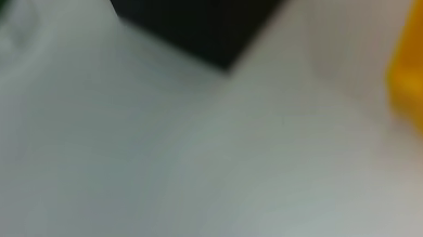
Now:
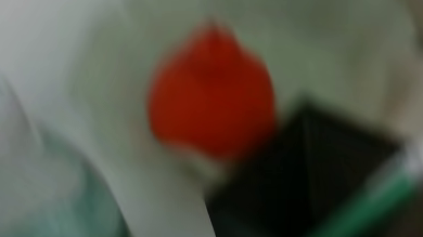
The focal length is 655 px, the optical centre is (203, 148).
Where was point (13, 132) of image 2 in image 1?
out of view
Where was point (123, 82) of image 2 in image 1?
out of view
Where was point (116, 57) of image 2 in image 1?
out of view
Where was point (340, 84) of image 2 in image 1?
out of view
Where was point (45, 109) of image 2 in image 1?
out of view
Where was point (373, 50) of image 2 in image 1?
out of view
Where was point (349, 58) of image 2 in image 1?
out of view
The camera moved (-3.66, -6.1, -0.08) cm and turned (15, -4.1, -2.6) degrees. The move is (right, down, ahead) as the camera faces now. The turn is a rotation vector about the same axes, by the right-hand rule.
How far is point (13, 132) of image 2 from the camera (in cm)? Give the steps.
Match in image 1: out of view, so can't triangulate
Depth: about 24.3 cm
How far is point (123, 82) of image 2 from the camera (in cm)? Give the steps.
Match in image 1: out of view, so can't triangulate
Depth: about 43.0 cm
